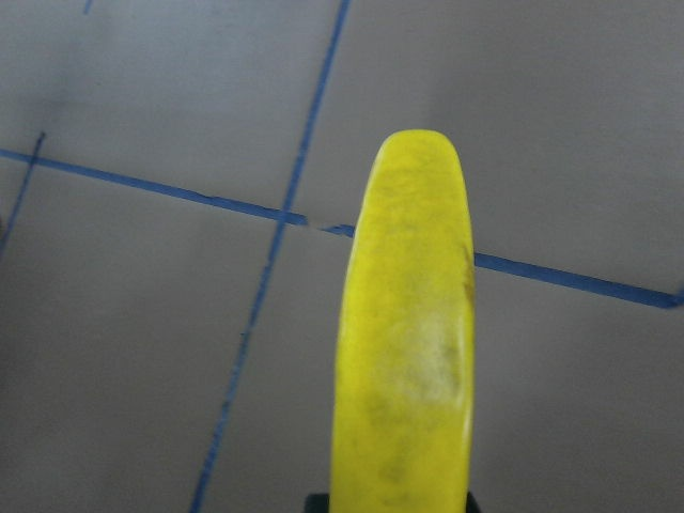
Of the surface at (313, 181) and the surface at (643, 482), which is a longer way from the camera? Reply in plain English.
Checking the surface at (313, 181) against the surface at (643, 482), the farther from the camera turns out to be the surface at (313, 181).
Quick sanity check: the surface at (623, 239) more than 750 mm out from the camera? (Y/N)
N.
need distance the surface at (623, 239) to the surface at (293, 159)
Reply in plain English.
The estimated distance from the surface at (293, 159) to the surface at (623, 239) is 279 mm.
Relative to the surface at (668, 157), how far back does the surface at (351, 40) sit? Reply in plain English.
The additional distance from the camera to the surface at (351, 40), beyond the surface at (668, 157), is 131 mm.
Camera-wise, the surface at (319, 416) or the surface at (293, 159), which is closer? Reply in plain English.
The surface at (319, 416) and the surface at (293, 159) differ in depth, and the closer of them is the surface at (319, 416).
